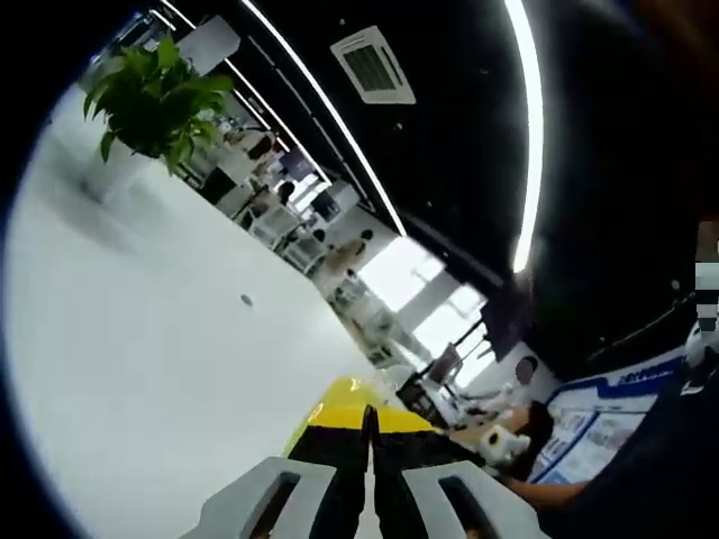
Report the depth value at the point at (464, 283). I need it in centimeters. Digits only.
509

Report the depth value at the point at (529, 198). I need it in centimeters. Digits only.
161

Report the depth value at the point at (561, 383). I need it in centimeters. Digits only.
349

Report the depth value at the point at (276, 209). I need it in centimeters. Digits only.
246

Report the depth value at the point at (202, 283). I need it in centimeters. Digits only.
41

